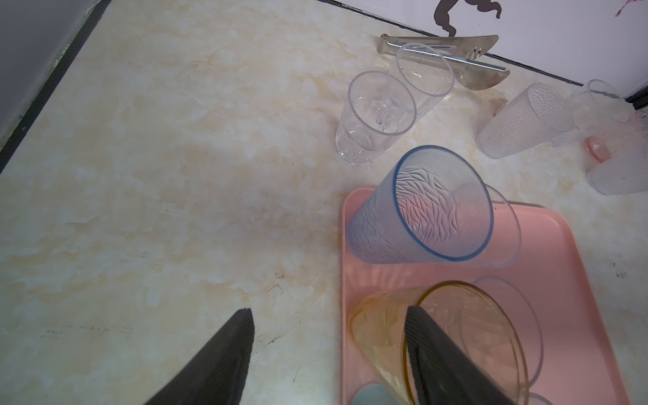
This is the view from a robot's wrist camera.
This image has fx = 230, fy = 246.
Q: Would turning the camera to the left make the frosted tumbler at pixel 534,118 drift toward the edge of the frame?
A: yes
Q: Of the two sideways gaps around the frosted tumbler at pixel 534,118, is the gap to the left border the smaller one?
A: no
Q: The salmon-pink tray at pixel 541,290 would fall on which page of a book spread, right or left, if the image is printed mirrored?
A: left
